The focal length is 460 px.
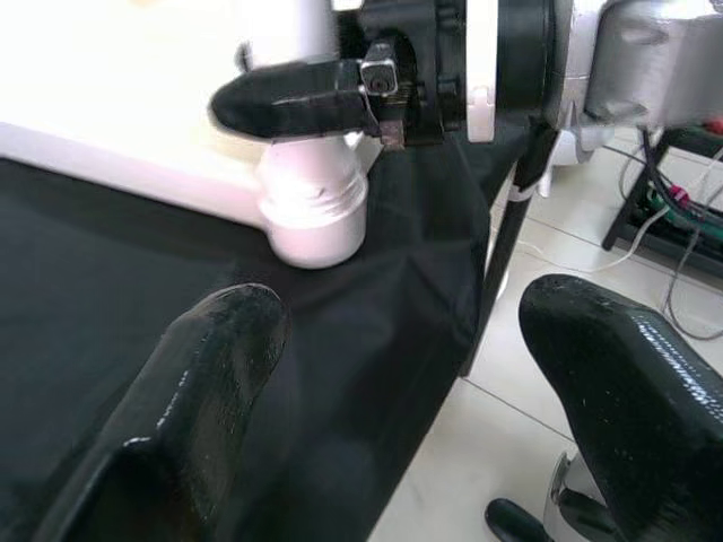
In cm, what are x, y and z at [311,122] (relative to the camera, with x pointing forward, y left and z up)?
(16.2, 1.9, 5.2)

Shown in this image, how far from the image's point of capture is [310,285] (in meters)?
0.23

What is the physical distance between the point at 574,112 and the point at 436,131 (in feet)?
0.16

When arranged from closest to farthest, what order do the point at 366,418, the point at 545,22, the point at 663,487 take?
the point at 663,487 < the point at 545,22 < the point at 366,418

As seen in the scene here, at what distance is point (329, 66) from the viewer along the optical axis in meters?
0.15

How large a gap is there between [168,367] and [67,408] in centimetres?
14.5

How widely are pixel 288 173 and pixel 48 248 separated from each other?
0.14 metres

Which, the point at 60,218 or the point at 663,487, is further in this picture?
the point at 60,218

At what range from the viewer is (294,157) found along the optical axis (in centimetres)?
19.0

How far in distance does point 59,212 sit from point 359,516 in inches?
8.75

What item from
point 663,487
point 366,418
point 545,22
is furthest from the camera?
point 366,418

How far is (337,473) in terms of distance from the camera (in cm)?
18.6

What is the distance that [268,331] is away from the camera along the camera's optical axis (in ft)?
0.30

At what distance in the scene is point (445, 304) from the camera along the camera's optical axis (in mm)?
238

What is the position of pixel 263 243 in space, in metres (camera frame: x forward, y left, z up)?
(0.240, 0.053, 0.013)

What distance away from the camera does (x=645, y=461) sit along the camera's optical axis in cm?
6.5

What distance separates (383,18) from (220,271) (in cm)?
13.6

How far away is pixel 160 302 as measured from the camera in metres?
0.21

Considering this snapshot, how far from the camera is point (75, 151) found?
0.800 feet

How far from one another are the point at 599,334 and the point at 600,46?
0.362ft

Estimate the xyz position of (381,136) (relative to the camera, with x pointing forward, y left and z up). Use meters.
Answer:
(0.171, -0.006, 0.050)

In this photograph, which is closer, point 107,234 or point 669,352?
point 669,352

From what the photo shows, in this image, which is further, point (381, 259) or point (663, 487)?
point (381, 259)
